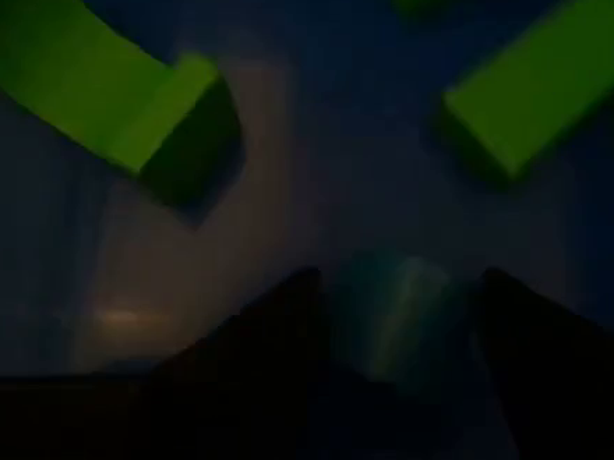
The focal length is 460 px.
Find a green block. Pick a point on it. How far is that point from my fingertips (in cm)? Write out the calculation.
Where the fingertips would meet: at (397, 287), depth: about 10.9 cm
Green block: at (83, 85), depth: about 10.0 cm
Forward = object depth - fingertip depth = 10.0 - 10.9 = -0.9 cm
Right of the fingertips: about -7.1 cm
Down from the fingertips: about -4.6 cm
Total distance = sqrt(forward^2 + right^2 + down^2) = sqrt((-0.9)^2 + (-7.1)^2 + (-4.6)^2) = 8.5 cm
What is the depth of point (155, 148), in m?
0.09
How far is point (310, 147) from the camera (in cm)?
12.1
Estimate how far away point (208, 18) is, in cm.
12.2
